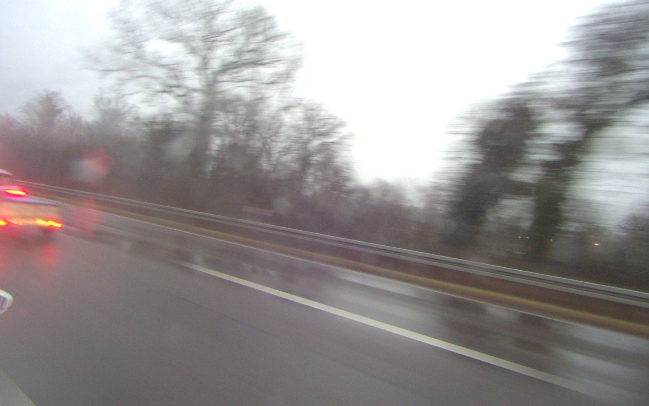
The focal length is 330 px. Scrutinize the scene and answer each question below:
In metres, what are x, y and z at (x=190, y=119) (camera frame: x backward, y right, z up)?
(-32.99, -13.44, 8.77)

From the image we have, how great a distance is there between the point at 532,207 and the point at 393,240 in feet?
29.4

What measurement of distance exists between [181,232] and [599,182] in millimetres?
21585

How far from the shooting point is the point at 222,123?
1433 inches

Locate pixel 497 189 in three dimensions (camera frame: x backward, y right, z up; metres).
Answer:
(-27.10, 13.95, 1.79)

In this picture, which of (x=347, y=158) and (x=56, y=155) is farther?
(x=347, y=158)

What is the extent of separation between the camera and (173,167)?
3431cm

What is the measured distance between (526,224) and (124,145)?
3334 centimetres

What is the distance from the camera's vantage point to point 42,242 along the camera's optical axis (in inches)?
267

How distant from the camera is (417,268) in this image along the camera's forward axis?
14361 mm

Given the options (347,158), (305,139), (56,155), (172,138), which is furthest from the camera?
(305,139)

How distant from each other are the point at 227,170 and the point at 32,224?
24401 mm

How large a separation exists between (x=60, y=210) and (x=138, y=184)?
137ft

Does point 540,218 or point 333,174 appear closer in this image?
point 540,218

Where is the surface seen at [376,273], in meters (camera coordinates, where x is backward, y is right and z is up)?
(-9.77, 1.46, -1.73)

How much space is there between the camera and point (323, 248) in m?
17.0

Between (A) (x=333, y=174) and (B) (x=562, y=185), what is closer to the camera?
(B) (x=562, y=185)

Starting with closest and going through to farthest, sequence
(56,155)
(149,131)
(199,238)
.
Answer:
(56,155)
(199,238)
(149,131)

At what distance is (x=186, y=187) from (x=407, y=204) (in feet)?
130

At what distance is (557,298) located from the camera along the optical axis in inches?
464

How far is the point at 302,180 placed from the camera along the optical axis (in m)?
48.5

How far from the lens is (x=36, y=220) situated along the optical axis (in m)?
6.70

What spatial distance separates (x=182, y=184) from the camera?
33.9 metres
